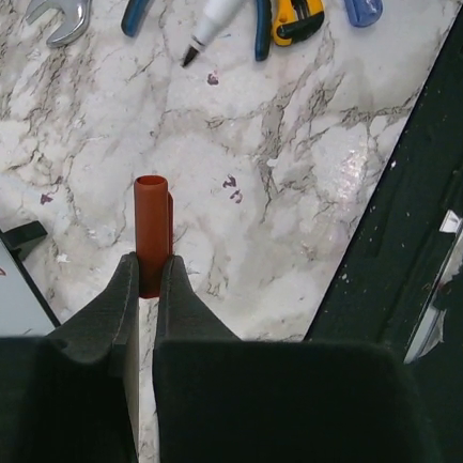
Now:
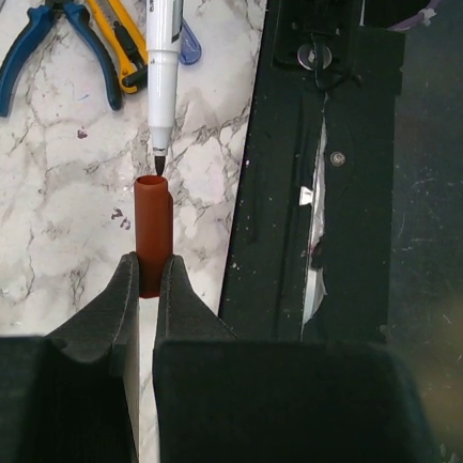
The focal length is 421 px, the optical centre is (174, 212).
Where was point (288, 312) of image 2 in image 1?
[389, 345]
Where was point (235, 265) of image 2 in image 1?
[345, 277]
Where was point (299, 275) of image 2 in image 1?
[415, 309]
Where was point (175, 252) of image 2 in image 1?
[283, 244]
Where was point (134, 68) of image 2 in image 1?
[294, 17]
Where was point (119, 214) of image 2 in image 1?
[232, 183]
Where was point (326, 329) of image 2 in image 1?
[427, 378]
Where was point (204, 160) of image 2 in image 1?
[344, 148]
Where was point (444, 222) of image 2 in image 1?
out of view
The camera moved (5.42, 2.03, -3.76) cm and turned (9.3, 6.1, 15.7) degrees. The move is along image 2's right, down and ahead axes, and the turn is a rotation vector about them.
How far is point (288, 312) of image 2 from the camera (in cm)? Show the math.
Same point in image 1: (389, 345)
Lens distortion: small
Without the rotation = (389, 345) rotated by (-9.3, -6.1, -15.7) degrees = (382, 355)
Shift in x = 382 - 288 = 94 px
Pixels from centre = 382 - 174 = 208 px
Depth = (focal length * move right - pixels from centre * move ahead) / shift = (421 * 5.42 - 208 * (-3.76)) / 94 = (2281.82 - (-782.08)) / 94 = 3063.9 / 94 = 32.6 cm
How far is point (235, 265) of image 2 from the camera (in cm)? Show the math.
Same point in image 1: (345, 277)
Lens distortion: small
Without the rotation = (345, 277) rotated by (-9.3, -6.1, -15.7) degrees = (319, 301)
Shift in x = 319 - 235 = 84 px
Pixels from centre = 319 - 174 = 145 px
Depth = (focal length * move right - pixels from centre * move ahead) / shift = (421 * 5.42 - 145 * (-3.76)) / 84 = (2281.82 - (-545.2)) / 84 = 2827.02 / 84 = 33.7 cm
